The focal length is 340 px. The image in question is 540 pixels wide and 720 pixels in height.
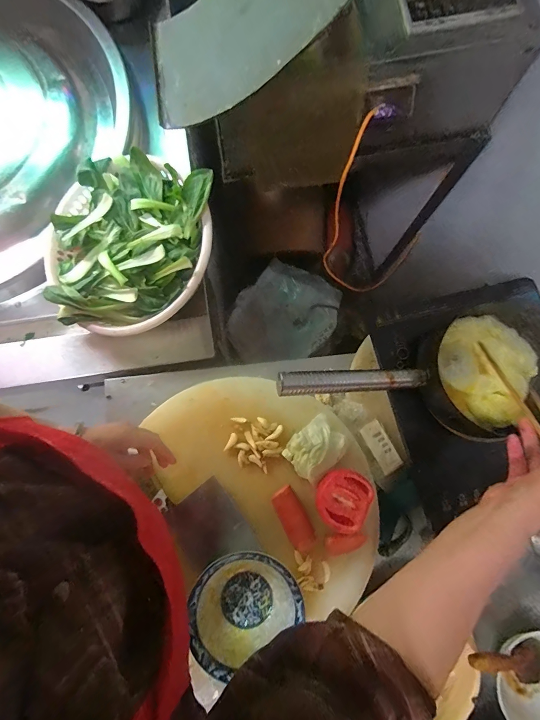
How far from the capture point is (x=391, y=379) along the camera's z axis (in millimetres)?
469

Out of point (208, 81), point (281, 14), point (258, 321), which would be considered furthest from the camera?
point (258, 321)

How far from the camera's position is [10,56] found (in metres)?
0.73

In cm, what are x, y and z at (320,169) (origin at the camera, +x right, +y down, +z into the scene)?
(10.1, -37.9, 67.7)

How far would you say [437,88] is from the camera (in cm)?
55.9

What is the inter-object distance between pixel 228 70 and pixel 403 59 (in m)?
0.27

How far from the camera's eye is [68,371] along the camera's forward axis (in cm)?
60.6

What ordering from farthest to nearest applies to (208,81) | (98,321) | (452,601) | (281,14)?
(98,321)
(208,81)
(281,14)
(452,601)

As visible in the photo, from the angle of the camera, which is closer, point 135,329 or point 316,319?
point 135,329

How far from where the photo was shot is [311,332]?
1.08 m

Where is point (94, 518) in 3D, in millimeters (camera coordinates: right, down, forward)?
(-114, 103, 222)

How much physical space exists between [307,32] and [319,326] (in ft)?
2.45

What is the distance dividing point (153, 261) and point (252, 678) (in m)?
0.53

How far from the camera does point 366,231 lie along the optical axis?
142.9 centimetres

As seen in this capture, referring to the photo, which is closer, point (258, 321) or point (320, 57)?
point (320, 57)

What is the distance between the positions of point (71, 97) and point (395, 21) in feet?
2.15

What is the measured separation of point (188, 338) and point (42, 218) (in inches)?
15.59

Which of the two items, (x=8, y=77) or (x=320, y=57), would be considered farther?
(x=8, y=77)

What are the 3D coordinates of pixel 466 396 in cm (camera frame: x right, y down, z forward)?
(29.4, 5.5, 51.0)

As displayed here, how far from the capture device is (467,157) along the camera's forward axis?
2.401 feet

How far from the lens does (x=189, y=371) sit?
2.010 ft

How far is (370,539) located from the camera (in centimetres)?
50.6

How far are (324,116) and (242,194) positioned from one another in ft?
1.55
